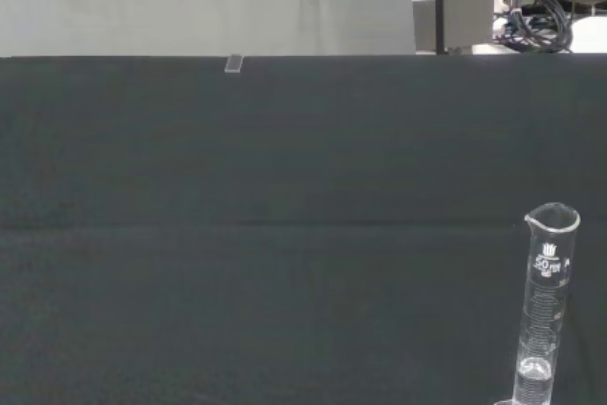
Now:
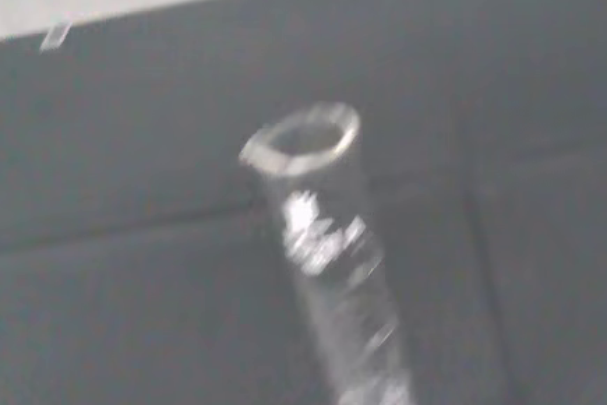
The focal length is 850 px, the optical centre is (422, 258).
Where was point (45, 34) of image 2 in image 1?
[225, 61]
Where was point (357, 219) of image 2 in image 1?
[570, 256]
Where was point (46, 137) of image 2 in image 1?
[247, 146]
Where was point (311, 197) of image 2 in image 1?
[556, 244]
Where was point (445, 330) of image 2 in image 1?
hidden
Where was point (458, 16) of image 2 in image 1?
[544, 103]
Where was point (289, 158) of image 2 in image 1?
[549, 223]
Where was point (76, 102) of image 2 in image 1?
[263, 122]
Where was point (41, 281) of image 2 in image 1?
[266, 250]
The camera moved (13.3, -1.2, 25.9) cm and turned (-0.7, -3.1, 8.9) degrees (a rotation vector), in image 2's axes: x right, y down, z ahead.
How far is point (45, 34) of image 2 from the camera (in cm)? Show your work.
In image 1: (225, 61)
Lens distortion: small
With the camera's turn undone = (225, 61) rotated by (0.7, 3.1, -8.9) degrees = (244, 82)
Parallax in x = 244 - 45 = 199 px
Pixels from centre = 244 - 422 = -178 px
Depth = (focal length · move right - pixels from centre · move ahead) / parallax = (850 · 13.3 - (-178) · 25.9) / 199 = (11305 - (-4610.2)) / 199 = 15915.2 / 199 = 80.0 cm
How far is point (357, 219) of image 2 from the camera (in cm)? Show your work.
In image 1: (570, 256)
Lens distortion: small
With the camera's turn undone = (570, 256) rotated by (0.7, 3.1, -8.9) degrees = (615, 219)
Parallax in x = 615 - 357 = 258 px
Pixels from centre = 615 - 422 = 193 px
Depth = (focal length · move right - pixels from centre · move ahead) / parallax = (850 · 13.3 - 193 · 25.9) / 258 = (11305 - 4998.7) / 258 = 6306.3 / 258 = 24.4 cm
